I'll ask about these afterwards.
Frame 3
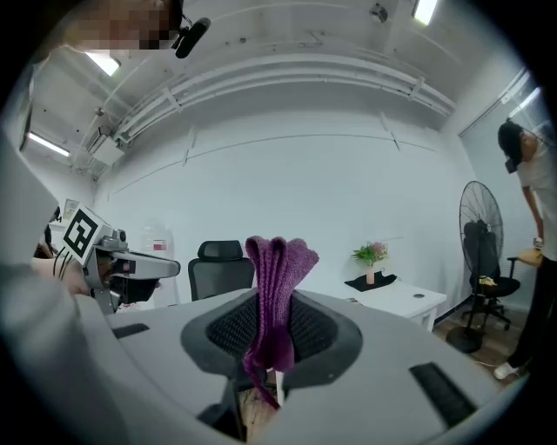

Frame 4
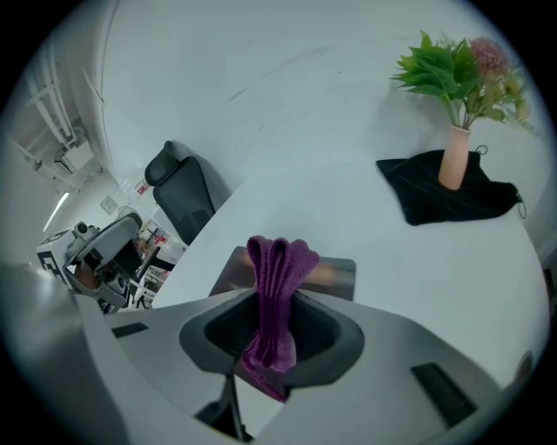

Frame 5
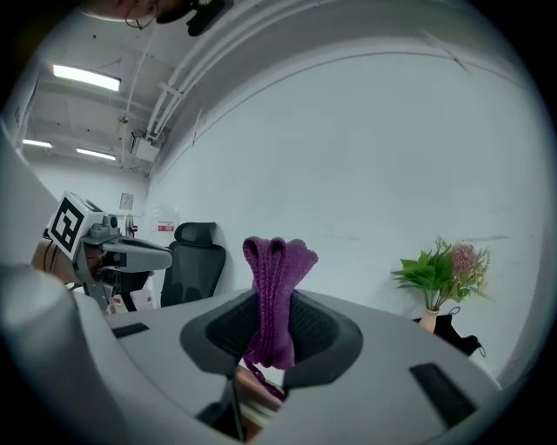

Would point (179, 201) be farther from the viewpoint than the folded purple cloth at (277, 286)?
Yes.
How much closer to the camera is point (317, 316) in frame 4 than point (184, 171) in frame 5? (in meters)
1.225 m.
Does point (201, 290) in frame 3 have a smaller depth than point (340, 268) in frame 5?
No.
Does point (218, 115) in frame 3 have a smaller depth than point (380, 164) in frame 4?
No.
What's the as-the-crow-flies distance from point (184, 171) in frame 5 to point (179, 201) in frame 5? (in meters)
0.364 m.
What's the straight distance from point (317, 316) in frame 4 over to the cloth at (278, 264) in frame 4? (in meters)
0.044 m.
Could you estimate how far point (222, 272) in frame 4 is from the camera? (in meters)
0.254 m.
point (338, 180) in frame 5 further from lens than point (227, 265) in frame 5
No.
